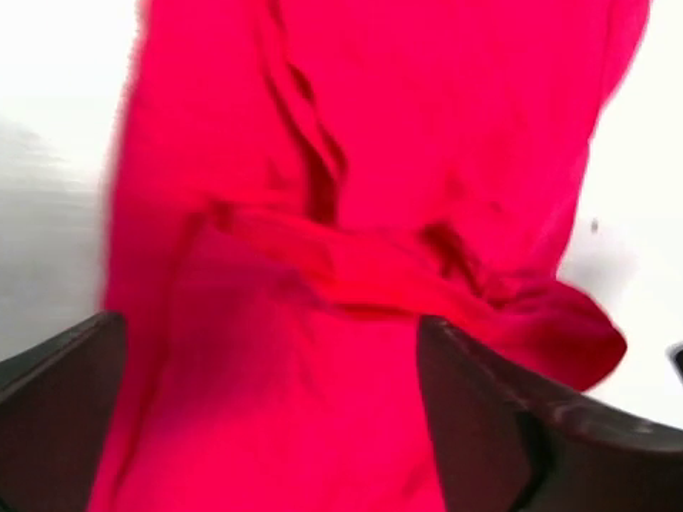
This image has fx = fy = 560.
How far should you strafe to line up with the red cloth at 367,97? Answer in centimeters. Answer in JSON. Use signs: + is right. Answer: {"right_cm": 3.4}
